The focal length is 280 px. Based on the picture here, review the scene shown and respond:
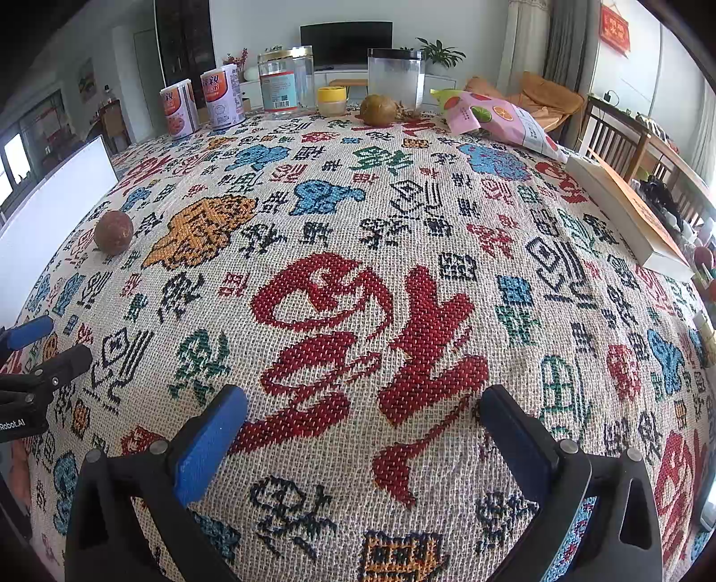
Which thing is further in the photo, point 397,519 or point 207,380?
point 207,380

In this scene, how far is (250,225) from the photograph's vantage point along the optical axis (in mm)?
176

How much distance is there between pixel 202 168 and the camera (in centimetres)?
25.4

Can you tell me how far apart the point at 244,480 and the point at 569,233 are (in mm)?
275

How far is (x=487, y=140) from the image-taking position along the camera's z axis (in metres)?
0.30

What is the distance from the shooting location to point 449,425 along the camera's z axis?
102 mm

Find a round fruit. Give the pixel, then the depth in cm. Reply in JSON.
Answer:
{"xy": [377, 108], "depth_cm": 28.7}

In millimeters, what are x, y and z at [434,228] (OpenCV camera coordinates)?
(48, -53, 173)

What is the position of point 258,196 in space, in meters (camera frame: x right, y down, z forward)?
(-0.086, -0.092, 0.204)

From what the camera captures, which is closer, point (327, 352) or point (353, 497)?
point (353, 497)

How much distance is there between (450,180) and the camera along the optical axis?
21.8cm

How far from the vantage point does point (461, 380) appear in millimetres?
114

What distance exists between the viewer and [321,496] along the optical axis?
86 mm

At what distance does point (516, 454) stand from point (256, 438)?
0.10 m

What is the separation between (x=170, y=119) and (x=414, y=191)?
49.9 centimetres

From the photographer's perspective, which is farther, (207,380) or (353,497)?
(207,380)

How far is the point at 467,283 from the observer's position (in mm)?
147

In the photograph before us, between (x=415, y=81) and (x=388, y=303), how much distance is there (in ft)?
1.16
